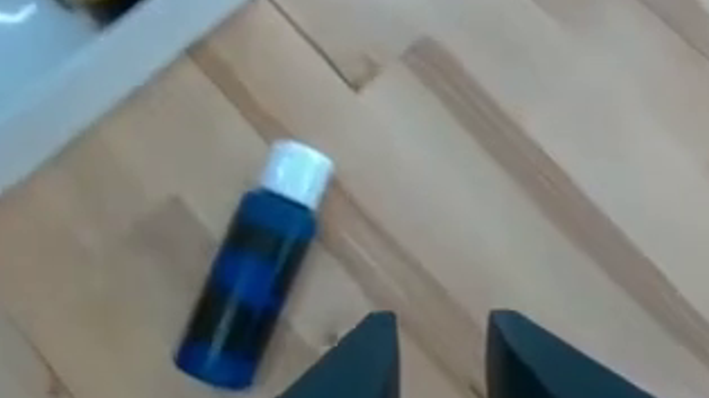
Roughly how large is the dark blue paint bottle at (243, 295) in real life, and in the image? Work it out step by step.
Real span ≈ 9.9 cm
Opposite edges: (208, 380), (307, 146)
Apparent span = √((307 − 208)² + (380 − 146)²) = 254 px
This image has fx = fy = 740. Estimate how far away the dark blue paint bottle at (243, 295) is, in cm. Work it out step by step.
Depth = focal length × real span / apparent span = 740 × 9.9 / 254 = 28.8 cm
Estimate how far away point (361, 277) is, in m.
0.313
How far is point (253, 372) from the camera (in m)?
0.288
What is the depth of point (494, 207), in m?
0.316
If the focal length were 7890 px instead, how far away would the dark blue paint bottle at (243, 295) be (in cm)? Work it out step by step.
Depth = focal length × real span / apparent span = 7890 × 9.9 / 254 = 307.5 cm
